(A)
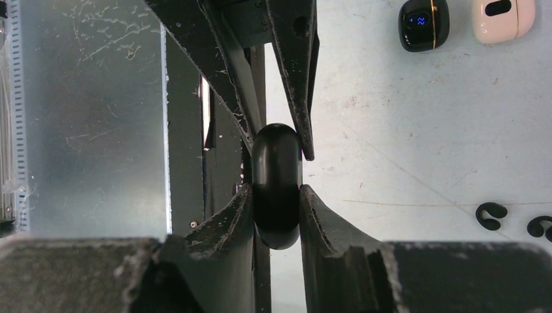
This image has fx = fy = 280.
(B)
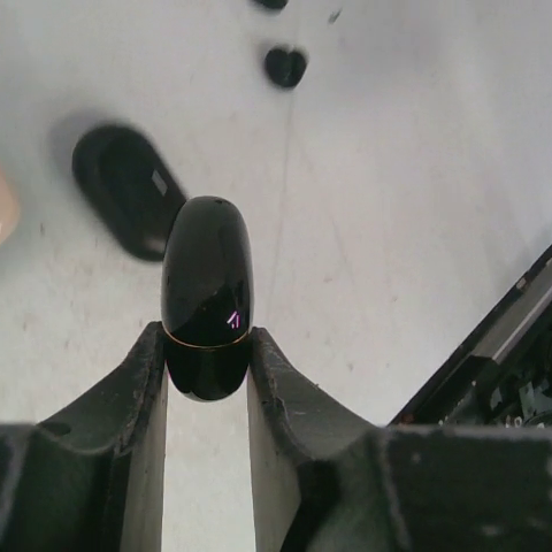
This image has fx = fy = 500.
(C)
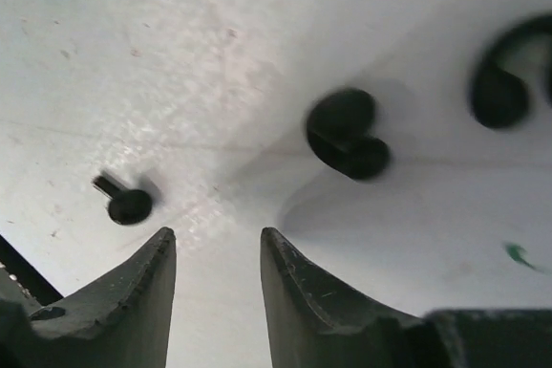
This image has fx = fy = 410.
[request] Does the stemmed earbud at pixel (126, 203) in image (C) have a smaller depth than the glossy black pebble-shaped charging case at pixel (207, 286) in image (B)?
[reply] no
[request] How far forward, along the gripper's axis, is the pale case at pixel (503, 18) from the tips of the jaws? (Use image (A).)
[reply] 17.1 cm
